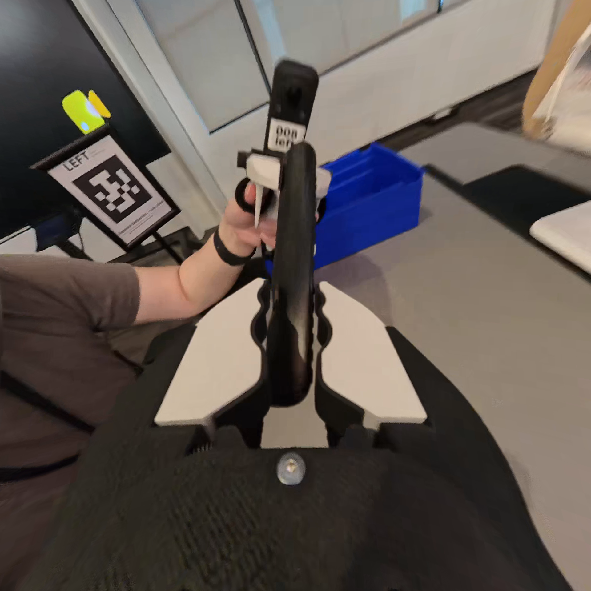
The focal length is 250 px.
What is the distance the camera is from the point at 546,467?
0.661 ft

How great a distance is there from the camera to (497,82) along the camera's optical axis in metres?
2.389

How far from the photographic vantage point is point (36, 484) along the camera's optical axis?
0.885 ft

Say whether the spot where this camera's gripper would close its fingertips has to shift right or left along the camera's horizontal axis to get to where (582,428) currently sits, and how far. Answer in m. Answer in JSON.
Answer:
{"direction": "right", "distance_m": 0.242}

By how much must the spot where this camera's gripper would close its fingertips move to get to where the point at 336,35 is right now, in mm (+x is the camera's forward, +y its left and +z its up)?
(1975, -355, 2219)

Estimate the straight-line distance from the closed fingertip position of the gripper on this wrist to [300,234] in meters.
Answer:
0.031

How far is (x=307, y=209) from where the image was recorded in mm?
159

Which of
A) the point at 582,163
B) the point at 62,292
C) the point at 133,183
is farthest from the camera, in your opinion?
the point at 133,183

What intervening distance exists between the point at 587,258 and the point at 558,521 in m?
0.282

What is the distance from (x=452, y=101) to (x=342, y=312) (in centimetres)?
340.5

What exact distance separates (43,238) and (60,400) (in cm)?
158.6

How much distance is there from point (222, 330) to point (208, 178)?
114.24 inches

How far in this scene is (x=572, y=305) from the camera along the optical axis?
27.2 cm

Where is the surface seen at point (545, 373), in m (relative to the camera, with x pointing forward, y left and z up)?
(0.242, -0.243, -0.076)

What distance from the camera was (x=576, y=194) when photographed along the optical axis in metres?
0.367

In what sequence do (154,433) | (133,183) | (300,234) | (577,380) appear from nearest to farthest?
(154,433)
(300,234)
(577,380)
(133,183)

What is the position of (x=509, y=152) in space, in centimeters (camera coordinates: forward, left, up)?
(49.3, -42.6, 28.4)

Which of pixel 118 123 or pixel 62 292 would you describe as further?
pixel 118 123

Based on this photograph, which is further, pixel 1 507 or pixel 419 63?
pixel 419 63

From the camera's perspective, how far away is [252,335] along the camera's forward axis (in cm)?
9.2

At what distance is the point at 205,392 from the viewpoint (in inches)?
2.75

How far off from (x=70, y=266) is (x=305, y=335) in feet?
1.367

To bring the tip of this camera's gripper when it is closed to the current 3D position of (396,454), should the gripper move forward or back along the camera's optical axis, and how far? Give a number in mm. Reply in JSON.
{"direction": "back", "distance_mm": 93}

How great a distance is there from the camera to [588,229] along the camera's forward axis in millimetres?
318

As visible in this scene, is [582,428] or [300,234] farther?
[582,428]

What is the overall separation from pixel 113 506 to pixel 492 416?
301 millimetres

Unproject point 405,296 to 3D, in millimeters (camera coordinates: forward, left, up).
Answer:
(362, -161, -2)
